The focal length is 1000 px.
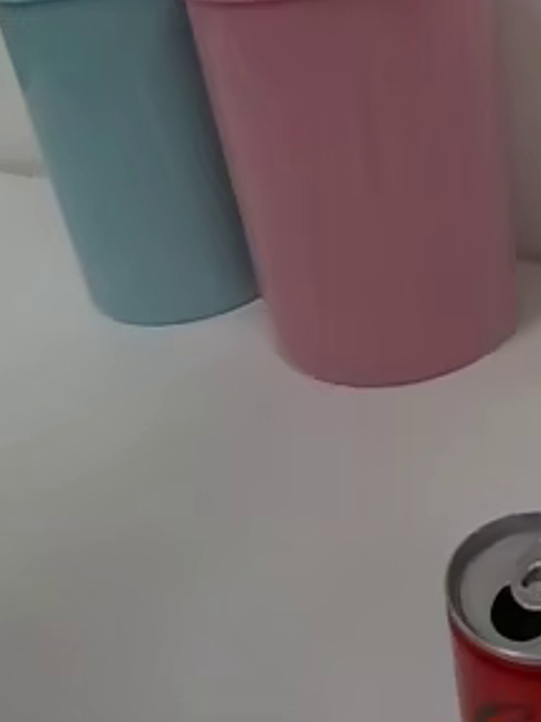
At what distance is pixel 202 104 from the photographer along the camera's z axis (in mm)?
569

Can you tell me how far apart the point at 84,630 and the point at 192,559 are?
5.4 centimetres

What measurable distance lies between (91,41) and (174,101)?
5.8 centimetres

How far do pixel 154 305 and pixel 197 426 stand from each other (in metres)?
0.12

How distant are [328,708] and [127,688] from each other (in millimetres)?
82

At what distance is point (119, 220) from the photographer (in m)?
0.60

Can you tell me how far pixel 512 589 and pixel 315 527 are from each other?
187 millimetres

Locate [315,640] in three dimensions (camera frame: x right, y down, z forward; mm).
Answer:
(18, 109, 412)

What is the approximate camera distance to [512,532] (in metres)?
0.30

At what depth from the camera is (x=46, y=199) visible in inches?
34.28

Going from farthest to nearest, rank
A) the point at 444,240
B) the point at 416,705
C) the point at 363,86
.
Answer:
the point at 444,240
the point at 363,86
the point at 416,705

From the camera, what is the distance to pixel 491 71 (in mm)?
484

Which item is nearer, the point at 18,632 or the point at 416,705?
the point at 416,705

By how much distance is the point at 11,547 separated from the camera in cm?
49.5

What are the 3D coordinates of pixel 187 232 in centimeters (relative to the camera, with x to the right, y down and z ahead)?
(-5.1, -7.9, 60.5)

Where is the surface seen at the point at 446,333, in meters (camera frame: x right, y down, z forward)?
(0.094, -0.015, 0.529)

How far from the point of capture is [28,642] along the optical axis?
44.2 centimetres

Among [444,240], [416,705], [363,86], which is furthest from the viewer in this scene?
[444,240]

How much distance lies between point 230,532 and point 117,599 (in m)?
0.06

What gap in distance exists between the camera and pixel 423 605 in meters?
0.41

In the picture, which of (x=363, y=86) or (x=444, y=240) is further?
(x=444, y=240)

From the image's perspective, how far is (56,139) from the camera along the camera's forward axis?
589mm
